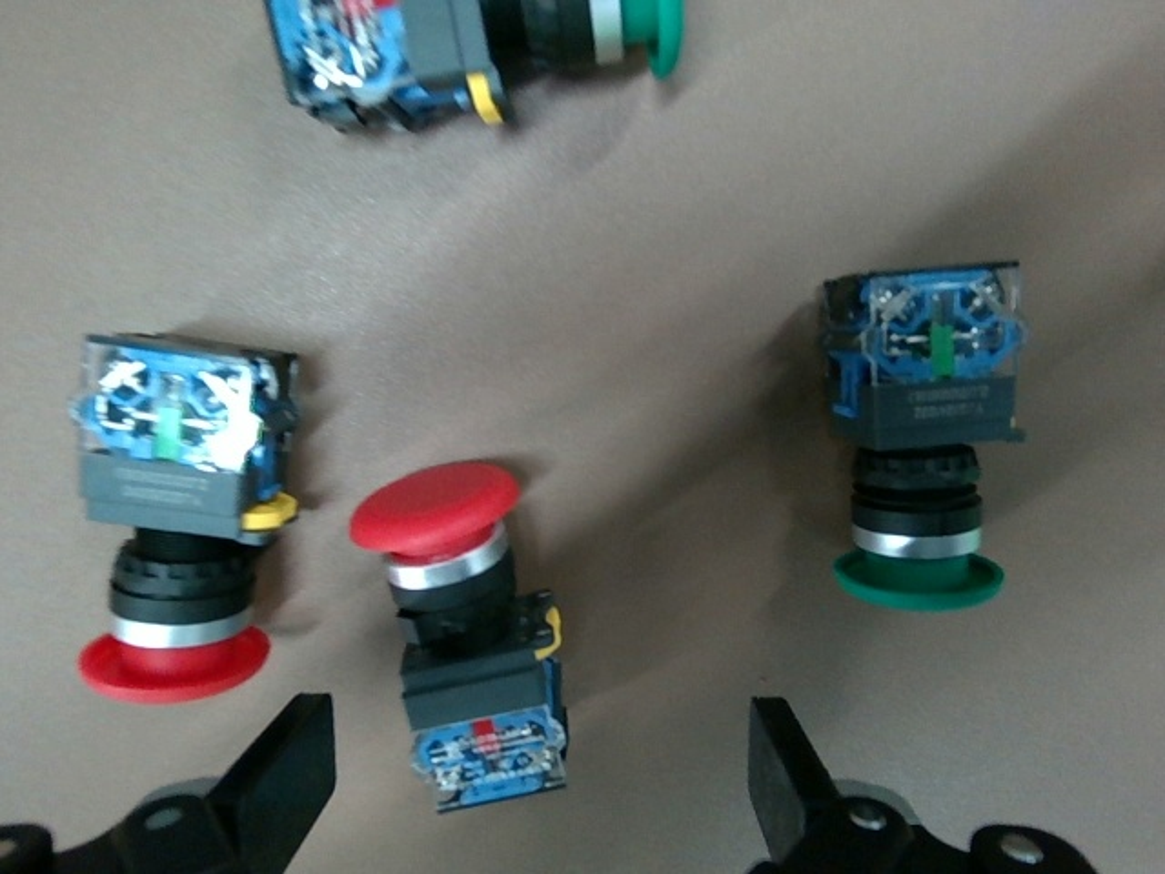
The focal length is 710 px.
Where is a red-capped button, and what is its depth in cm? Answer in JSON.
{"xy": [434, 514], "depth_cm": 15.0}
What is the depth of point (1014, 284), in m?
0.153
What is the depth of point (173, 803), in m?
0.105
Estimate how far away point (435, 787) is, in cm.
16.9
